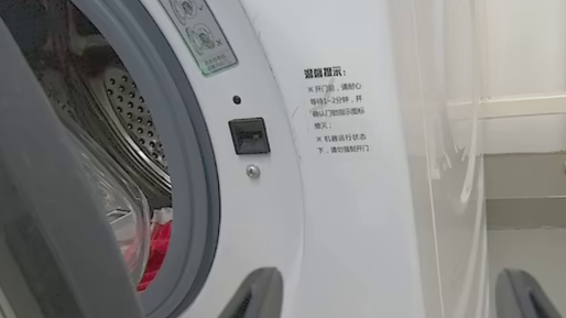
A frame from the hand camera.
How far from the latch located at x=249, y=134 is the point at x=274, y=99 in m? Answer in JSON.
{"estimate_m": 0.030}
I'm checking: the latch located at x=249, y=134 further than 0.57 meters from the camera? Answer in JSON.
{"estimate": false}
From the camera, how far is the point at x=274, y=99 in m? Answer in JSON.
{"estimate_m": 0.329}
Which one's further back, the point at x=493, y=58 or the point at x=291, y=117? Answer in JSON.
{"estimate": "point at x=493, y=58"}
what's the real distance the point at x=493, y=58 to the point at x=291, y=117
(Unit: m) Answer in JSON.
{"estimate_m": 1.055}
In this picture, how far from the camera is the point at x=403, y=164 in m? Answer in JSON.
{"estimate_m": 0.294}
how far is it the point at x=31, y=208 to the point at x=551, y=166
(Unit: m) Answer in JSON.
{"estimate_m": 1.253}
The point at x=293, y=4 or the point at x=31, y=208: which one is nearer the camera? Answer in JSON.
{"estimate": "point at x=31, y=208"}
